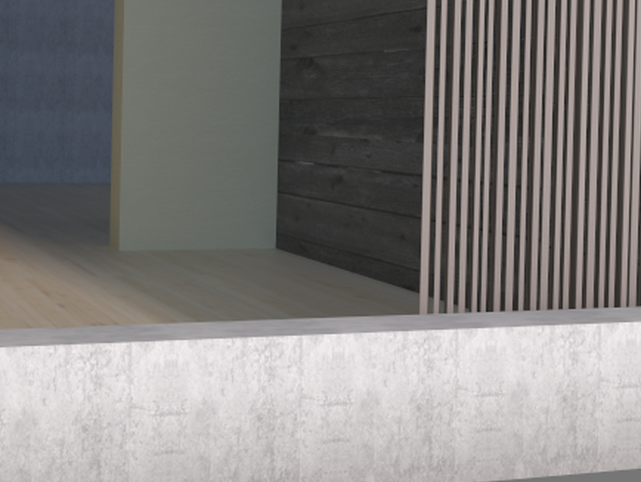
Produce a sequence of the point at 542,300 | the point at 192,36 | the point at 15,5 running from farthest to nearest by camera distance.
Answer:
the point at 15,5 > the point at 192,36 > the point at 542,300

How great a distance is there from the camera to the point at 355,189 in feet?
18.3

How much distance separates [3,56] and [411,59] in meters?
6.75

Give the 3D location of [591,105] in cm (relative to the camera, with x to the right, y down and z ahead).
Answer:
(61, -31, 296)

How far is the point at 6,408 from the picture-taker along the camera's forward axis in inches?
91.3

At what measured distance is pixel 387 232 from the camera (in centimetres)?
529

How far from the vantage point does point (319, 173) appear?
595cm

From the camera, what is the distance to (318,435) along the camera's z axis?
2.55m

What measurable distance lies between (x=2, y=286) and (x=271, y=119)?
1939 millimetres

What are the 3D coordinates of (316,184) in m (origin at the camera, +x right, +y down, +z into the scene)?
(-0.02, -0.26, 5.98)

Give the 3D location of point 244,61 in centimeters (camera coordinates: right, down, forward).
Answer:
(-37, -87, 633)

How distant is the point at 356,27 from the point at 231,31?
96cm

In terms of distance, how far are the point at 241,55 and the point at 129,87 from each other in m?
0.58

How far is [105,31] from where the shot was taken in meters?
11.3

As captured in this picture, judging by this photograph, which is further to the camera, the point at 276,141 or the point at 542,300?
the point at 276,141

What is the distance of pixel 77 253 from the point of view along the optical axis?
603 centimetres

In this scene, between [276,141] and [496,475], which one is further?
[276,141]

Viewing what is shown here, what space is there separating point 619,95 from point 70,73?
8819 mm

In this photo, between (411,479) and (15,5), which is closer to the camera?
(411,479)

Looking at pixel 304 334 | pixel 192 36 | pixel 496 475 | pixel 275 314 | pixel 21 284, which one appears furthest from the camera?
pixel 192 36

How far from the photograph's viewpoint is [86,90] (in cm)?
1131

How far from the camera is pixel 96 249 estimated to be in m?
6.24

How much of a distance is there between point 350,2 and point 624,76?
2.72 m
